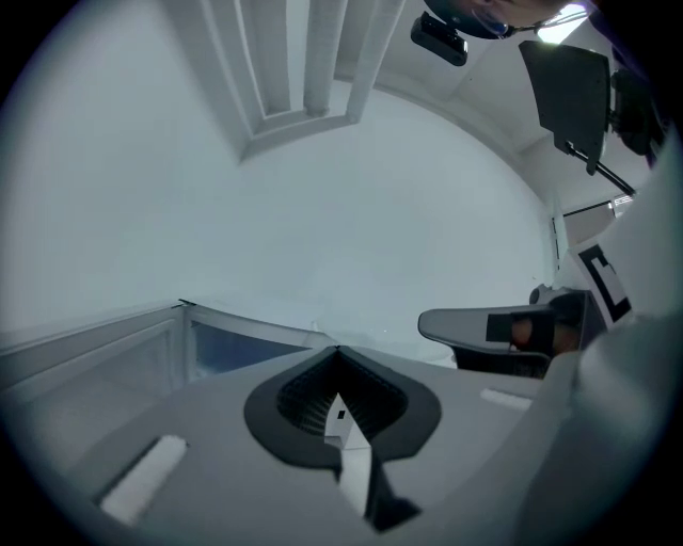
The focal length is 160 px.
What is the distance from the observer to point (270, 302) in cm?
58.8

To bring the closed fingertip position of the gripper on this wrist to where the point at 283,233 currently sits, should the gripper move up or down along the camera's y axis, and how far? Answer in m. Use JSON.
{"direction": "up", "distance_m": 0.204}

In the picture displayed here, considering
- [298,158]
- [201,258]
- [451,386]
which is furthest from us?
[298,158]

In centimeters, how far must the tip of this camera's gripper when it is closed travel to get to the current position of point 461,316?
8.3

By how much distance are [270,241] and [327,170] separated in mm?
416

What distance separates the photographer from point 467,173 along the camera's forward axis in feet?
2.709

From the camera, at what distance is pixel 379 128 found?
75.2 cm

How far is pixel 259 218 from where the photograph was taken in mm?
611

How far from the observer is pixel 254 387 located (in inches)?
2.28

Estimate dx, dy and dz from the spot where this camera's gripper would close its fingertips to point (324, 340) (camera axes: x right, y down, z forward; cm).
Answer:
(-3.3, 6.3, 14.4)

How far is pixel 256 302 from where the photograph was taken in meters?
0.578

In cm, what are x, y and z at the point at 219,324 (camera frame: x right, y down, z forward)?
(-20.3, 9.2, 22.8)

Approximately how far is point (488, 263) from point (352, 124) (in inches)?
45.00

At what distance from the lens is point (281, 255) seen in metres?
0.612

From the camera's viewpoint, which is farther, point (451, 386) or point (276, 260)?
point (276, 260)

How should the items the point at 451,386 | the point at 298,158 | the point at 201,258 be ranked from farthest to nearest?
the point at 298,158, the point at 201,258, the point at 451,386

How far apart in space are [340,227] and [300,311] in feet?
1.237

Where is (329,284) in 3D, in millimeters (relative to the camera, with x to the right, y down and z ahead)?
(-43, 54, 630)

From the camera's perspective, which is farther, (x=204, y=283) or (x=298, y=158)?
(x=298, y=158)

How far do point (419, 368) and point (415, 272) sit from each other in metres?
0.690

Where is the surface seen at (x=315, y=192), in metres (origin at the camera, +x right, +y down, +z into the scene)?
(-0.107, -0.339, 0.657)

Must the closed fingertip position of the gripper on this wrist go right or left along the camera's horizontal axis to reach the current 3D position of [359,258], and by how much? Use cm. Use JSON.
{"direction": "right", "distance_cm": 7.0}

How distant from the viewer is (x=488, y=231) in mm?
801

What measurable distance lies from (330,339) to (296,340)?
56mm

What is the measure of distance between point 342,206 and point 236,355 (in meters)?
0.682

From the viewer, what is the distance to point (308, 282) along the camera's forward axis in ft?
2.030
